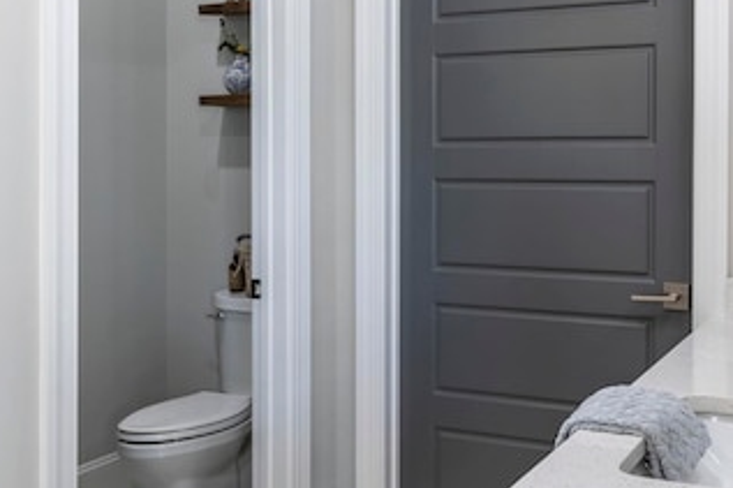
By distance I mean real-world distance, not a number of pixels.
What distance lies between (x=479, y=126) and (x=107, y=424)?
1.84 metres

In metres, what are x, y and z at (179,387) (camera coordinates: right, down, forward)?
(-0.70, 0.54, 3.66)

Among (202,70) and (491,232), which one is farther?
(202,70)

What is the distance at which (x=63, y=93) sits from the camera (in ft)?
6.22

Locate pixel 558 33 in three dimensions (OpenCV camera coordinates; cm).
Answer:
(50, -55, 232)

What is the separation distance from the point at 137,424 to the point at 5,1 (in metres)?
1.53

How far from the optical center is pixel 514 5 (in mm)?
2386

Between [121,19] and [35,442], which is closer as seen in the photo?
[35,442]

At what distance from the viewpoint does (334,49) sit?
261 centimetres

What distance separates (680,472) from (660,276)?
106 centimetres

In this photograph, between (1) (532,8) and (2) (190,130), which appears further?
(2) (190,130)

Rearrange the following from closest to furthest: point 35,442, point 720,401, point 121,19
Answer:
point 720,401
point 35,442
point 121,19

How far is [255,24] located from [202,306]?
1410 millimetres

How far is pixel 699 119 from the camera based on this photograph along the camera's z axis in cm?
209

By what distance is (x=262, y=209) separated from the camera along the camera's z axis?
8.24ft

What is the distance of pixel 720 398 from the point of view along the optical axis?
145cm

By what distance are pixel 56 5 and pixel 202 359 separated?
6.42 ft

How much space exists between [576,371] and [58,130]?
138cm

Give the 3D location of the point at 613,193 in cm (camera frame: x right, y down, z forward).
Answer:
(64, -13, 229)

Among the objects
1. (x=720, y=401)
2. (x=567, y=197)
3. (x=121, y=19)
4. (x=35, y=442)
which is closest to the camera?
(x=720, y=401)

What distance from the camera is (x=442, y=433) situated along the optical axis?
8.59 ft

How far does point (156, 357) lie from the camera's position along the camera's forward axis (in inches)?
143

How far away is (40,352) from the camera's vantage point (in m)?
1.89
